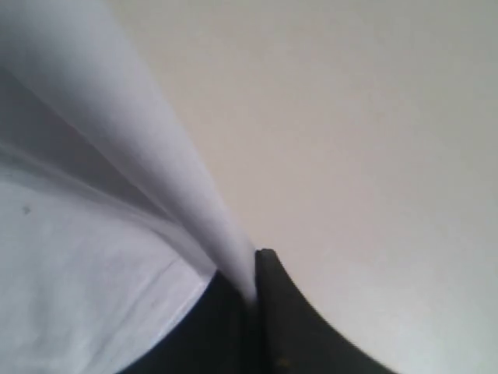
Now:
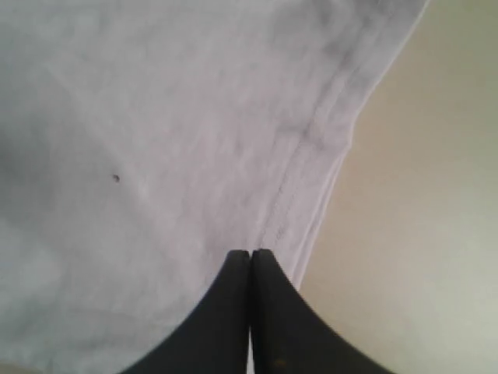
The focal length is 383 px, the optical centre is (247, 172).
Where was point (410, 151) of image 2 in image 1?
[341, 201]
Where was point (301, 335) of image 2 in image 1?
on the gripper
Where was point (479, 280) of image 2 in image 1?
[368, 332]
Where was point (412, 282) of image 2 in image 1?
hidden
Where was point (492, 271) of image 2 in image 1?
[381, 328]
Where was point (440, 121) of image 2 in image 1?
[371, 185]
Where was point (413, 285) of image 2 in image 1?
hidden
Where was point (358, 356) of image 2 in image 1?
on the gripper
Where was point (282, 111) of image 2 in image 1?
[247, 131]
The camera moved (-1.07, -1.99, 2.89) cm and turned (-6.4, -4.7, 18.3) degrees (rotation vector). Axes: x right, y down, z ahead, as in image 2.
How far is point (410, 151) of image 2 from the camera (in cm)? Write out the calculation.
Match in image 1: (341, 201)
Lens distortion: small
Corrected for the turn = (341, 201) rotated by (6.4, 4.7, -18.3) degrees = (372, 122)
Parallax in x = 372 - 410 = -38 px
Pixels from centre = 372 - 247 = 125 px
Depth = (focal length · move right - pixels from centre · move ahead) / parallax = (383 · (-1.07) - 125 · 2.89) / (-38) = (-409.81 - 361.25) / (-38) = -771.06 / (-38) = 20.3 cm
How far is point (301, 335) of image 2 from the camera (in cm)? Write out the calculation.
Match in image 1: it moves with the camera, so can't triangulate
Estimated depth ≈ 7.3 cm
